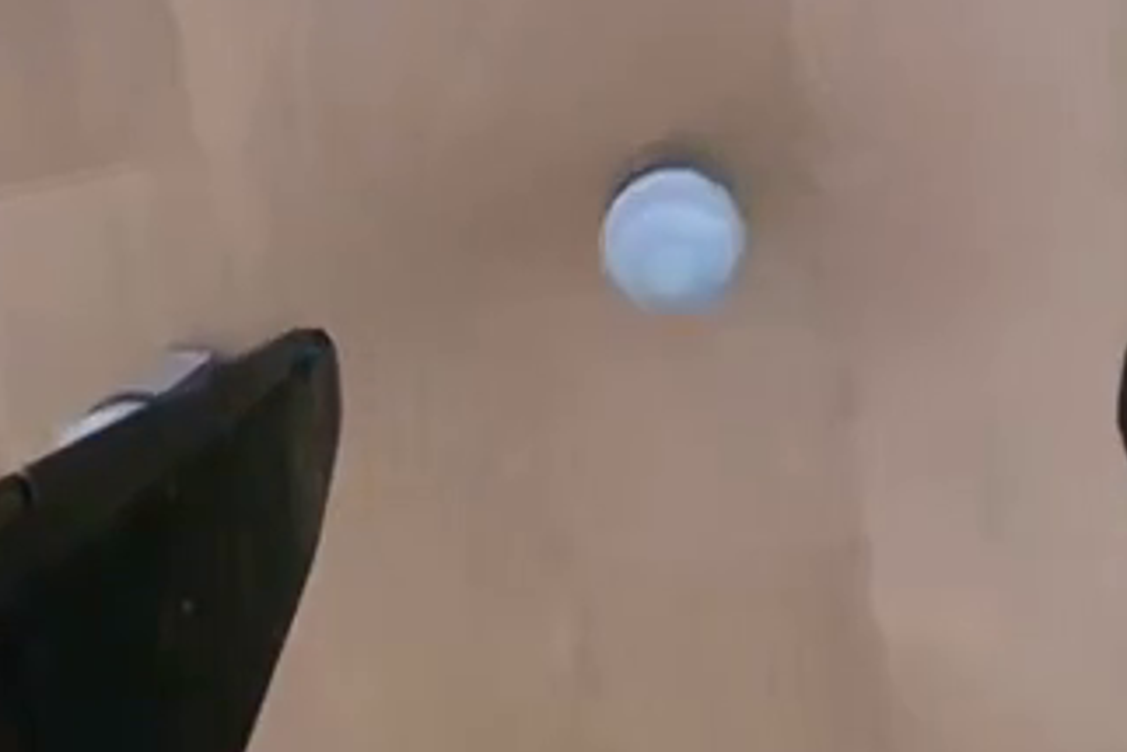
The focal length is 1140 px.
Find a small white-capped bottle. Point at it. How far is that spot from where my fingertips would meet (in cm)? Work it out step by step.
Where the fingertips would meet: pixel (715, 405), depth ≈ 10.9 cm
Small white-capped bottle: pixel (670, 239), depth ≈ 14.2 cm
Ahead = object depth − fingertip depth = 14.2 − 10.9 = 3.3 cm
Right of the fingertips ≈ -0.2 cm
Down from the fingertips ≈ -1.5 cm
Distance = √(ahead² + right² + down²) = √(3.3² + (-0.2)² + (-1.5)²) = 3.6 cm
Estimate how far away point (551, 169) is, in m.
0.18
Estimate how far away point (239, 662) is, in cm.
9.6
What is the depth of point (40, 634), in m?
0.07
